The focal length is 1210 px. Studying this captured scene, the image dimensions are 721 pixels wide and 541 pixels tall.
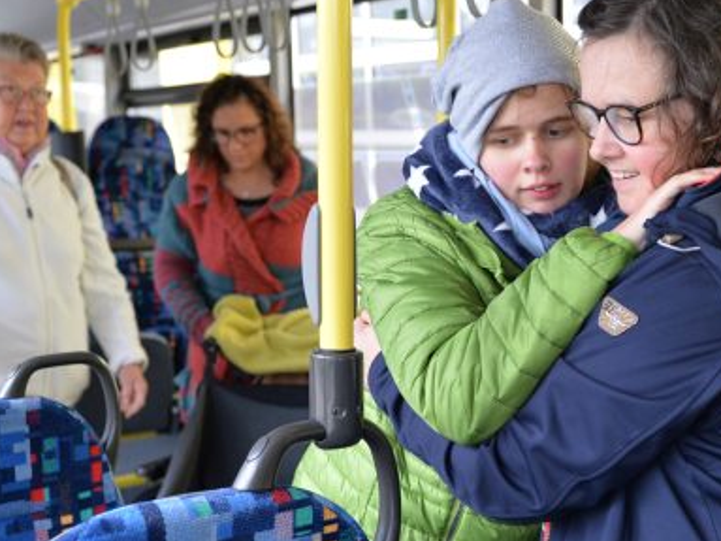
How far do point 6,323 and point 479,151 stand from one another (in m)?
1.90

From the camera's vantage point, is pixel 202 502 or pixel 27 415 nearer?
pixel 202 502

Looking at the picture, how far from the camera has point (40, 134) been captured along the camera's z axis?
322 centimetres

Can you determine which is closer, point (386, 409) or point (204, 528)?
point (204, 528)

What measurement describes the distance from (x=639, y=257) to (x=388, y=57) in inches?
143

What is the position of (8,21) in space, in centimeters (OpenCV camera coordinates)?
(-189, -134, 697)

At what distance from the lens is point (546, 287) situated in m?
1.21

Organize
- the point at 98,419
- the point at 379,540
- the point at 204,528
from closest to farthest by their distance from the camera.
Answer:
the point at 204,528
the point at 379,540
the point at 98,419

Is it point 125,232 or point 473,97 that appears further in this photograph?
point 125,232

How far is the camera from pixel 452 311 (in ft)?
4.40

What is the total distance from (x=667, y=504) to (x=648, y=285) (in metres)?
0.22

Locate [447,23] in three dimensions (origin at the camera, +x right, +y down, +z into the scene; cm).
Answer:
(19, -53, 266)

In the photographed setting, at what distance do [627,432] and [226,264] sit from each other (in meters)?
2.51

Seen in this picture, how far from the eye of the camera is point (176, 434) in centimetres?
581

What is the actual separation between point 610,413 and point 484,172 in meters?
0.47

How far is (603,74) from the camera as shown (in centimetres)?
127

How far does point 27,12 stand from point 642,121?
19.7ft

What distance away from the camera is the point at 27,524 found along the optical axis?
1654mm

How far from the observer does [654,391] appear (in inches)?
44.1

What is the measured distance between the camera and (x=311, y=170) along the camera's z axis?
375cm

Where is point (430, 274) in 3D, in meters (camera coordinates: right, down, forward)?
(0.08, 0.00, 1.41)

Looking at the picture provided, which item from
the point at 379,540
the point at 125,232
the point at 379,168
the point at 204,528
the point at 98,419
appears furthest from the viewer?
the point at 125,232

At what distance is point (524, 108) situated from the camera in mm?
1504
